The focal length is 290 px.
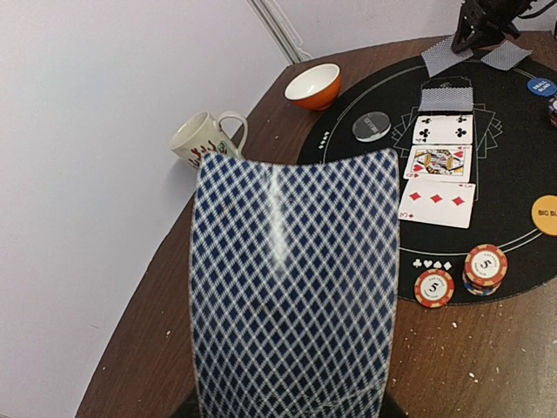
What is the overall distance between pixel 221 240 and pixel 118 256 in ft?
1.806

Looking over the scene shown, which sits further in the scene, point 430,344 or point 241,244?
point 430,344

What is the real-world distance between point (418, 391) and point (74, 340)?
596mm

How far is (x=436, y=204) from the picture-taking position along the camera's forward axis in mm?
299

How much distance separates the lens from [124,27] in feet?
1.485

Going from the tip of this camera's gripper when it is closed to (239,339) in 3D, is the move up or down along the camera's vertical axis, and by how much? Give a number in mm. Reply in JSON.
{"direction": "up", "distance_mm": 23}

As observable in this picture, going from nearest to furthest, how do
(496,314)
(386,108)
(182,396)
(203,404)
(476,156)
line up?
(203,404) → (496,314) → (476,156) → (182,396) → (386,108)

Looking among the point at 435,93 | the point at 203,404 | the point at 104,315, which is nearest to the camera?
the point at 203,404

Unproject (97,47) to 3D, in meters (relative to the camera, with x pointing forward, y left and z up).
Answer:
(0.422, 0.371, 0.332)

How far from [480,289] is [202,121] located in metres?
0.484

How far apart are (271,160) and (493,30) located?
1.411 feet

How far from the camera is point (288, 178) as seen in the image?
0.270ft

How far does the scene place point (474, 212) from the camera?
27.0 centimetres

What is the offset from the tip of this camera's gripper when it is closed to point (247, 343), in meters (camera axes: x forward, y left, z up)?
(-0.027, 0.011, 0.022)

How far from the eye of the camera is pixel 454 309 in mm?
234

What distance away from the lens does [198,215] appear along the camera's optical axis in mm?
73

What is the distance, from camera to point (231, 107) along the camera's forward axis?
680mm

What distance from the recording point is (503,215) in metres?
0.248

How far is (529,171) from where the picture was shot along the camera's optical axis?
0.828 feet

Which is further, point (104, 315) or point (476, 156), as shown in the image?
point (104, 315)

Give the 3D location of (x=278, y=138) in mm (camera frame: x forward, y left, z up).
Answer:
(565, 18, 157)

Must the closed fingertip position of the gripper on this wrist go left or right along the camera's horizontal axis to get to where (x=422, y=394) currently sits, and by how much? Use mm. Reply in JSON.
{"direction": "right", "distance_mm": 118}

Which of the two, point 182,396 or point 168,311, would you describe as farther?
point 168,311

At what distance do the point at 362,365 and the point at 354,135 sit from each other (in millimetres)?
427

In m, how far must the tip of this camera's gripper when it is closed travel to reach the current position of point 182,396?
0.336

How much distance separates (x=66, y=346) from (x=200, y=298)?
1.978 ft

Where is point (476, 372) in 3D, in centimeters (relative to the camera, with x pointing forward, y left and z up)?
(19.1, -16.2, -13.3)
